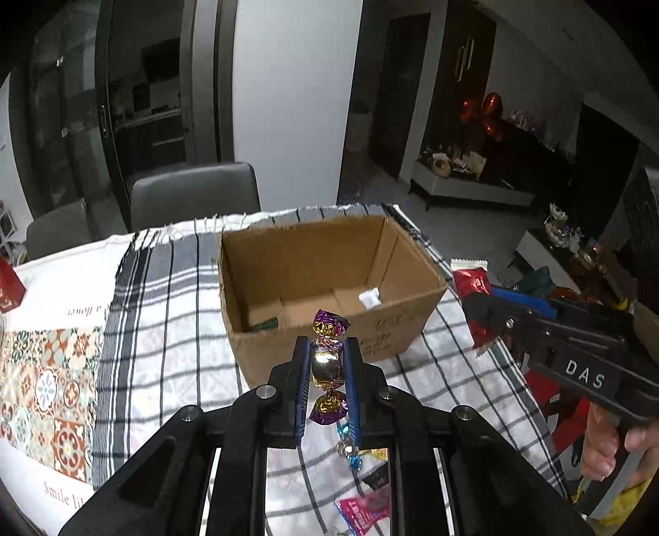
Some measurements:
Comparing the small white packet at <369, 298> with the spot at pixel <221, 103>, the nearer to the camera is the small white packet at <369, 298>.
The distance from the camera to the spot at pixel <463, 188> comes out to 83.0 inches.
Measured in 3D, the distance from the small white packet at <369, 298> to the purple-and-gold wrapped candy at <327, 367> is 11.9 inches.
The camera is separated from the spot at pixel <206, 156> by 47.7 inches.
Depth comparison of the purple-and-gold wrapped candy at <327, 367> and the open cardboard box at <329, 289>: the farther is the open cardboard box.
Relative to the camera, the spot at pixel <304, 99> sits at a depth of 40.0 inches.
